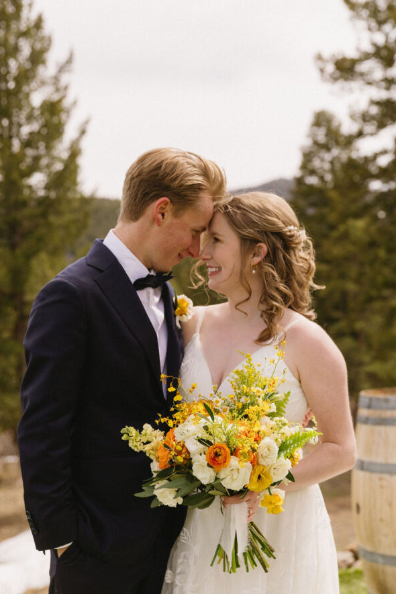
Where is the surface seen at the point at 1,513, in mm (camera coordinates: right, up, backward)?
(-3332, -3663, -11459)

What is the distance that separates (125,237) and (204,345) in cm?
64

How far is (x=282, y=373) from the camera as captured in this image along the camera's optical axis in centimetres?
290

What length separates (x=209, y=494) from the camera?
245 cm

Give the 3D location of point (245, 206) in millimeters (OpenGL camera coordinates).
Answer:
(222, 424, -3165)

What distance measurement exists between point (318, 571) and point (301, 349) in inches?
38.8

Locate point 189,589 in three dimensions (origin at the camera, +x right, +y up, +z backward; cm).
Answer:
(-3, -120, -275)

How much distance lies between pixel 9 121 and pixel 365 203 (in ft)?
25.2

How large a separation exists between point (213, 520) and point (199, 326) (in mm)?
966

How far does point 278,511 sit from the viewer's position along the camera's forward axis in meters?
2.43

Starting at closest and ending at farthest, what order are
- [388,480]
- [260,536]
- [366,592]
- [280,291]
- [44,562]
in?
[260,536], [280,291], [388,480], [366,592], [44,562]

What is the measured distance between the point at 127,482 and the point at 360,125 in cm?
1312

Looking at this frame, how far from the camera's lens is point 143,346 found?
2.73 meters

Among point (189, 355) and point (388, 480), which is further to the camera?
point (388, 480)

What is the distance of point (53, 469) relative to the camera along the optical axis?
2545 mm

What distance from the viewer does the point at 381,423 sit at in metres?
4.51

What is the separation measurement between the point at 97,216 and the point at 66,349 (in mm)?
10665

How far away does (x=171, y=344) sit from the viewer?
120 inches

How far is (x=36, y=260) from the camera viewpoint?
1102 centimetres

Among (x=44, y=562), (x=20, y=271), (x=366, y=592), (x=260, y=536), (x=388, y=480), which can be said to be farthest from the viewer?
(x=20, y=271)

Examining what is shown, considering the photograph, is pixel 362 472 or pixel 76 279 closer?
pixel 76 279

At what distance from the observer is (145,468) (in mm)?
2749
